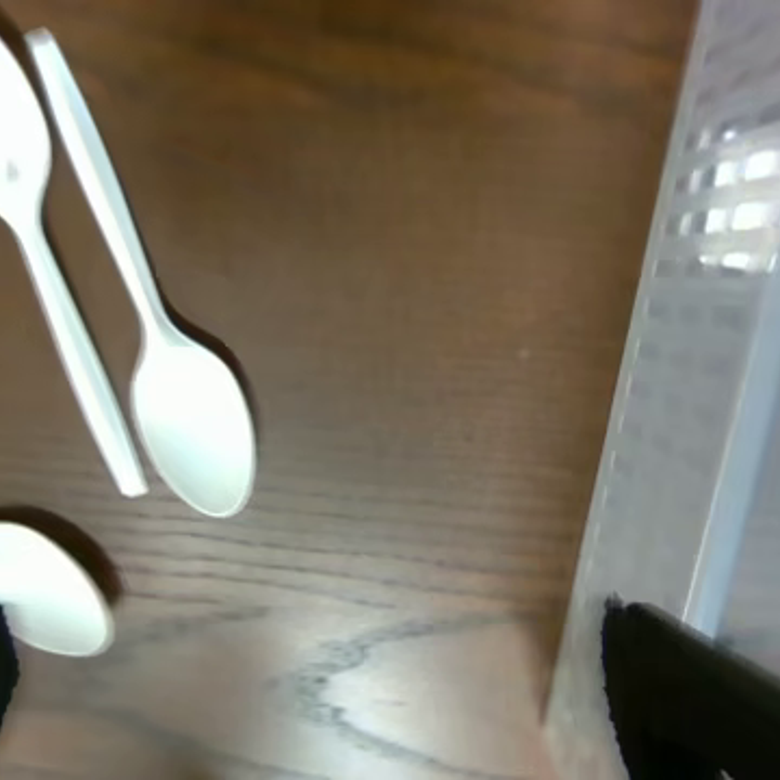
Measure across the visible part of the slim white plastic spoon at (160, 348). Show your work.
True size ≈ 15.1 cm
Edge pixels: (46, 99), (235, 510)
Apparent size = sqrt((235 - 46)^2 + (510 - 99)^2) = 452 px
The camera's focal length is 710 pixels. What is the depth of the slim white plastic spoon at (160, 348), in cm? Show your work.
Distance from the camera = focal length * true size / apparent size = 710 * 15.1 / 452 = 23.7 cm
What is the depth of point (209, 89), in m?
0.233
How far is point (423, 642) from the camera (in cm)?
27.0
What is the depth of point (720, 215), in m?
0.241
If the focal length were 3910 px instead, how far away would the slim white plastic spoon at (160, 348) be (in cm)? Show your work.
Distance from the camera = focal length * true size / apparent size = 3910 * 15.1 / 452 = 130.6 cm
